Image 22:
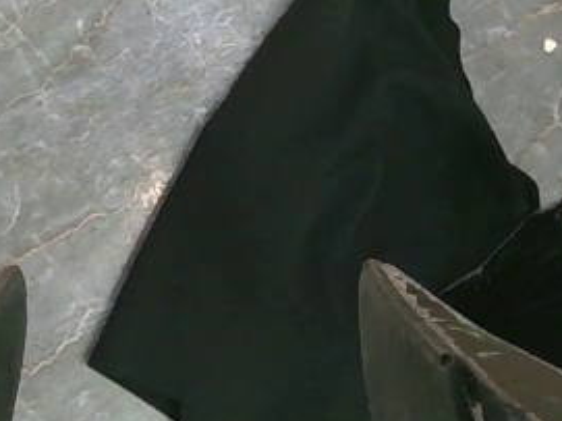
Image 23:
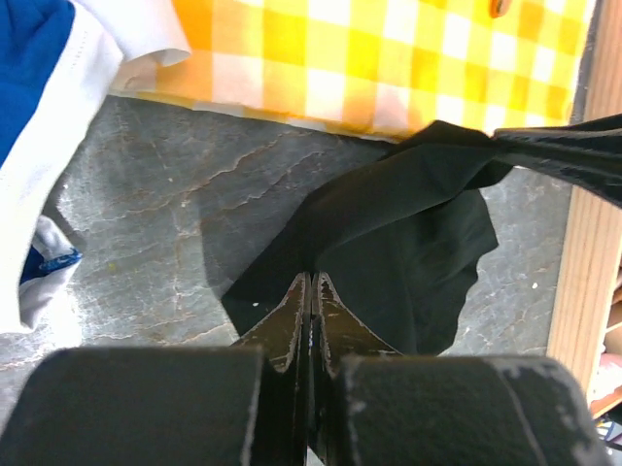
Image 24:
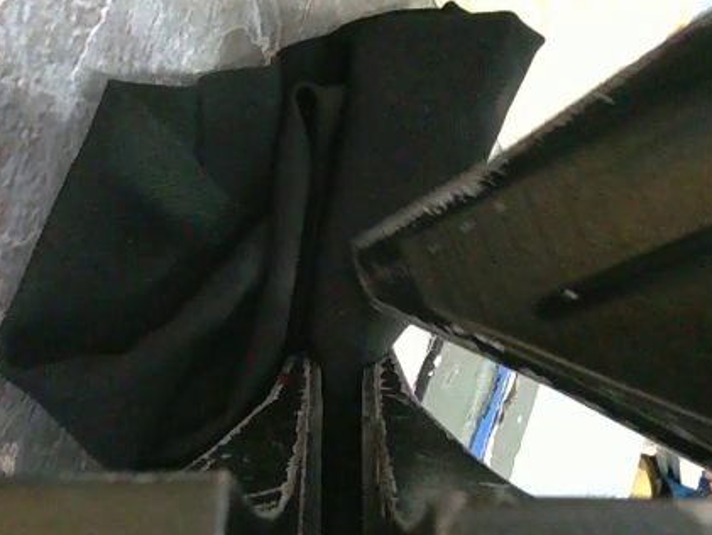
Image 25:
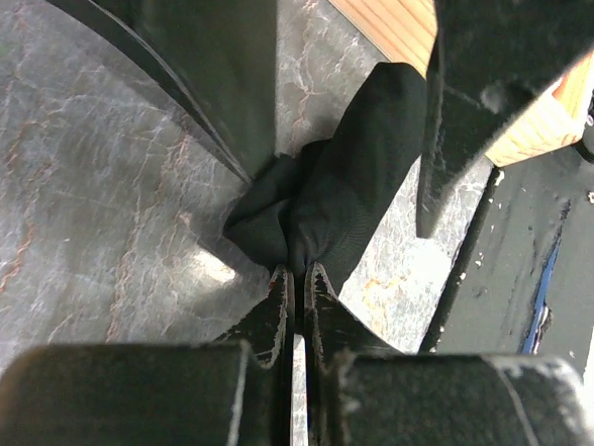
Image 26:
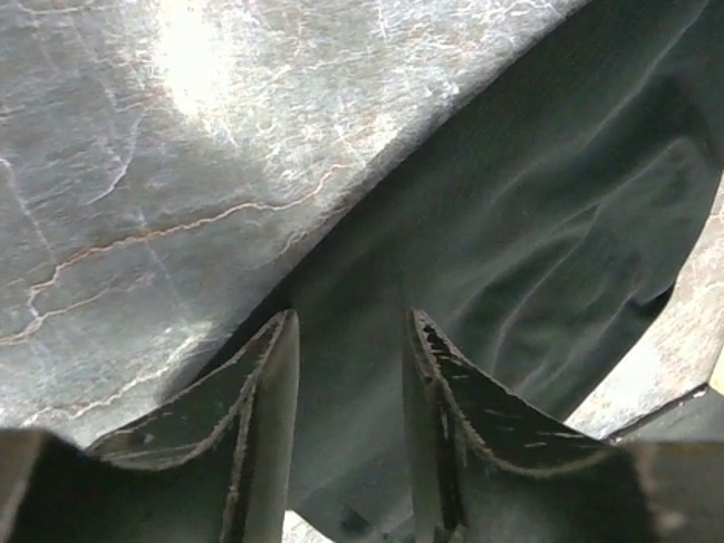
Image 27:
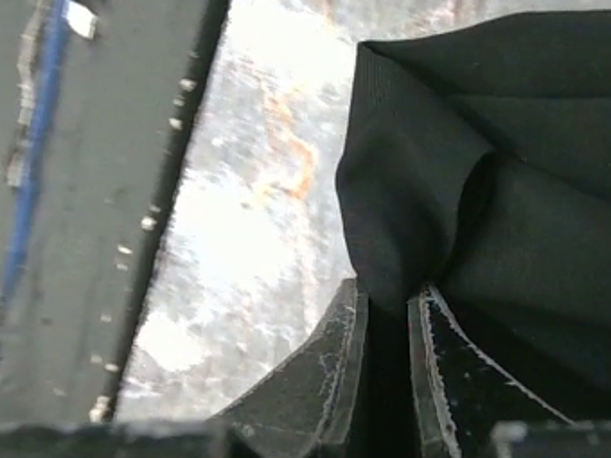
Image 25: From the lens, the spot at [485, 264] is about 0.218 metres away.
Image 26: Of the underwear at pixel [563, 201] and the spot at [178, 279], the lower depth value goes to the spot at [178, 279].
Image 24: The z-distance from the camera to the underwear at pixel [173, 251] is 0.112 metres.
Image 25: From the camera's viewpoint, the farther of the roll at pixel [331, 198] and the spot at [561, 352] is the spot at [561, 352].
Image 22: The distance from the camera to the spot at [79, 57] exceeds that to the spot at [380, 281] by 0.158 metres.
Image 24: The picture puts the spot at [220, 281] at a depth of 0.119 metres.
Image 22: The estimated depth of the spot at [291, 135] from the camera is 0.325 metres.
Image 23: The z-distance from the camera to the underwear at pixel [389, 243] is 0.264 metres.
